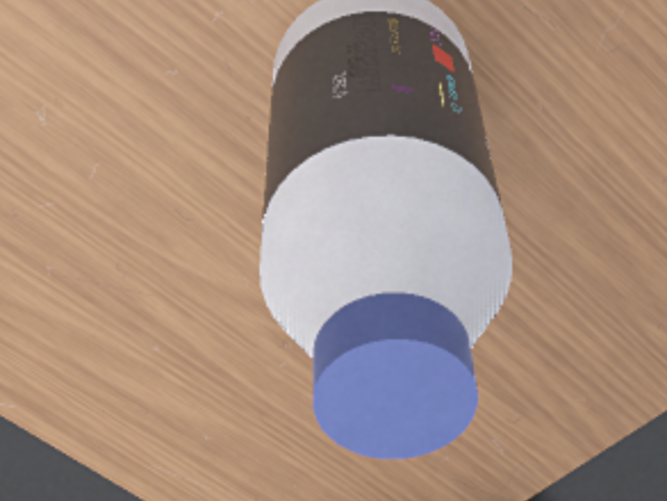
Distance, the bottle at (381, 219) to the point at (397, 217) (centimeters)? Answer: about 0.3 centimeters
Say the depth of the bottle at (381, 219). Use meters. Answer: about 0.223 meters
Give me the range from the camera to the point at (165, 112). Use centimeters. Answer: about 31.7 centimeters
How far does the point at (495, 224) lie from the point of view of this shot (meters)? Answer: about 0.234 meters
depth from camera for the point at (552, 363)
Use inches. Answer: about 14.7 inches
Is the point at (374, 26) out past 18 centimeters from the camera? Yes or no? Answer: yes
